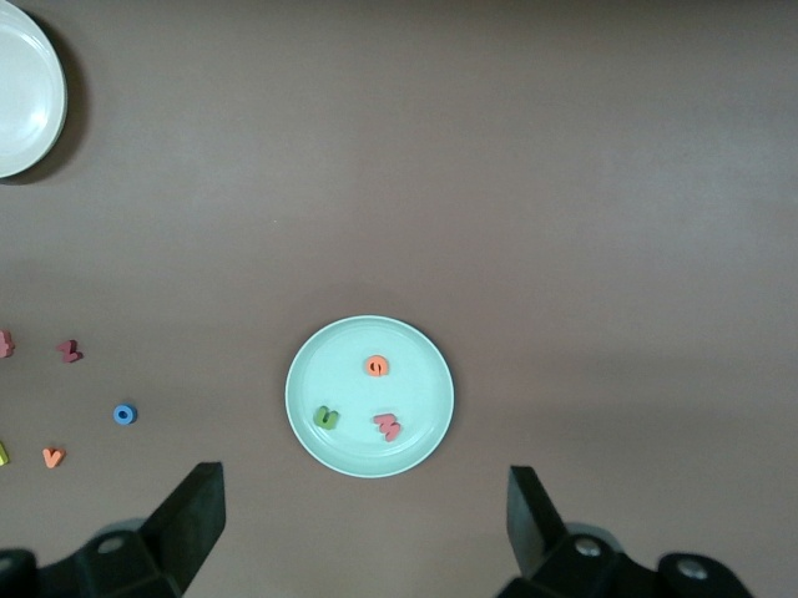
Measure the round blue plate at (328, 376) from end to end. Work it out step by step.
True size ≈ 19.8 cm
Endpoints: (286, 396), (453, 396)
Size in the image = 453 - 286 = 167 px
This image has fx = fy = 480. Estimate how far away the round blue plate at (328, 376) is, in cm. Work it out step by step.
Distance = focal length · true size / size in the image = 480 · 19.8 / 167 = 56.9 cm
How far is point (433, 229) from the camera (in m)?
0.562
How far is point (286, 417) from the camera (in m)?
0.600
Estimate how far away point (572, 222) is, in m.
0.555
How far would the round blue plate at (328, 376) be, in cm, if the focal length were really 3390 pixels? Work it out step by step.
Distance = focal length · true size / size in the image = 3390 · 19.8 / 167 = 401.9 cm
